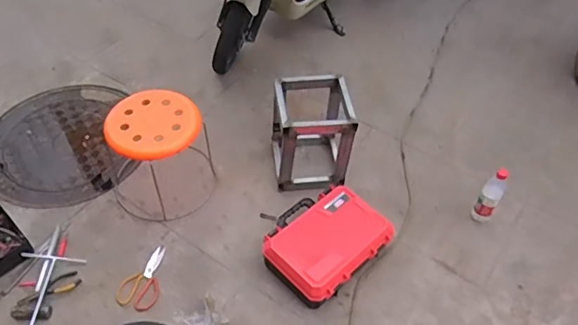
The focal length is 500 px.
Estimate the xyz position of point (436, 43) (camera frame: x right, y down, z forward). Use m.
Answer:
(0.670, -0.539, 2.293)

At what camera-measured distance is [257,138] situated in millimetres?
2081

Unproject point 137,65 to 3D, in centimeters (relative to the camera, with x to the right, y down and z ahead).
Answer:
(-70.6, -45.4, 235.2)

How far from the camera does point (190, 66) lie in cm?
208.7

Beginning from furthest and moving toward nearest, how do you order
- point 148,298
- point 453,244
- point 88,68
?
1. point 88,68
2. point 453,244
3. point 148,298

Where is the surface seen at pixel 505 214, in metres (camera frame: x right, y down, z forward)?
(0.744, 0.178, 1.736)

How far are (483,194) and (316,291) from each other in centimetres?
64.2

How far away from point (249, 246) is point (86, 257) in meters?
0.523

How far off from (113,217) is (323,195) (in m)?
0.716

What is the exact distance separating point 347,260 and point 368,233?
118mm

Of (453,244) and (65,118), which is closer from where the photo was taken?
(453,244)

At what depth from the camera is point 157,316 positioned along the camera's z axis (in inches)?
58.61

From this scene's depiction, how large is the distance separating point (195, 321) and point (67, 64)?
1.377m

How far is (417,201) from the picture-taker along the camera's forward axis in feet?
5.873

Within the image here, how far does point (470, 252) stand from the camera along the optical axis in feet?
5.488

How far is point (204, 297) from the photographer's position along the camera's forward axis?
155.0 cm

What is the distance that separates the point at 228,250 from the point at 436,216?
723 millimetres

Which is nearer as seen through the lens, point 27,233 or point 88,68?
point 27,233

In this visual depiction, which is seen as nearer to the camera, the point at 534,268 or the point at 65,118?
the point at 534,268

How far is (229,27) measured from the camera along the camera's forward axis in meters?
2.040

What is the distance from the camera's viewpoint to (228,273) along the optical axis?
160.6 cm

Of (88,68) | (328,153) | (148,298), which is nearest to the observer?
(148,298)

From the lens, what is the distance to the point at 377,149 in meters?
1.903
